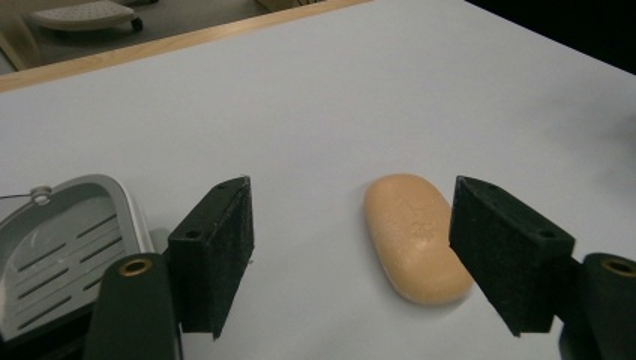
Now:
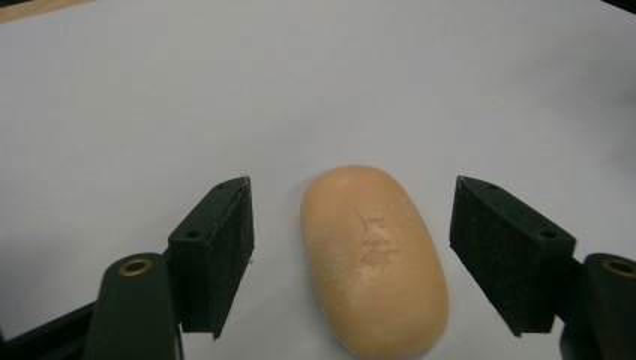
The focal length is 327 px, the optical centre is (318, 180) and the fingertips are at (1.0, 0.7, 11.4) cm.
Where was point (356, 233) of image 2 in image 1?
[408, 217]
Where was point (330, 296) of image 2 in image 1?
[392, 257]
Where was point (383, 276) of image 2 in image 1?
[429, 245]
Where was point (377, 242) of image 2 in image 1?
[423, 223]
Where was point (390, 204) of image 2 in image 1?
[431, 199]
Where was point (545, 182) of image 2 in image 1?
[550, 195]
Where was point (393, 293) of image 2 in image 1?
[437, 256]
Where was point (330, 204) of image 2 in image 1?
[388, 198]
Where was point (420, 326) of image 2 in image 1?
[456, 282]
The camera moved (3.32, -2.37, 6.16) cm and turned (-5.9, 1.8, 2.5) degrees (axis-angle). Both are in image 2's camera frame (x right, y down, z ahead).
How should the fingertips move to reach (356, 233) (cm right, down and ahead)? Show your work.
In image 1: (408, 217)
Lens distortion: small
Without the rotation = (408, 217) rotated by (5.9, -1.8, -2.5) degrees = (397, 179)
Disparity in y = 179 − 233 = -54 px
Pixels from centre = 179 − 180 = -1 px
Depth = (focal length × move down − pixels from centre × move ahead) ÷ disparity = (327 × (-2.37) − (-1) × 6.16) ÷ (-54) = (-774.99 − (-6.16)) ÷ (-54) = -768.83 ÷ (-54) = 14.2 cm
Right of the camera = (x − centre x) × depth ÷ focal length = (356 − 318) × 14.2 ÷ 327 = 1.7 cm
Down from the camera = (y − centre y) × depth ÷ focal length = (233 − 180) × 14.2 ÷ 327 = 2.3 cm
Offset = (right, down, depth) − fingertips = (1.7, 2.3, 14.2) − (1.0, 0.7, 11.4) = (0.7, 1.6, 2.8) cm
Is that point where the fingertips would close? no
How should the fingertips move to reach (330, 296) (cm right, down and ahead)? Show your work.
In image 1: (392, 257)
Lens distortion: small
Without the rotation = (392, 257) rotated by (5.9, -1.8, -2.5) degrees = (383, 219)
Disparity in y = 219 − 296 = -77 px
Pixels from centre = 219 − 180 = 39 px
Depth = (focal length × move down − pixels from centre × move ahead) ÷ disparity = (327 × (-2.37) − 39 × 6.16) ÷ (-77) = (-774.99 − 240.24) ÷ (-77) = -1015.23 ÷ (-77) = 13.2 cm
Right of the camera = (x − centre x) × depth ÷ focal length = (330 − 318) × 13.2 ÷ 327 = 0.5 cm
Down from the camera = (y − centre y) × depth ÷ focal length = (296 − 180) × 13.2 ÷ 327 = 4.7 cm
Offset = (right, down, depth) − fingertips = (0.5, 4.7, 13.2) − (1.0, 0.7, 11.4) = (-0.5, 4.0, 1.8) cm
Is that point where the fingertips would close? no
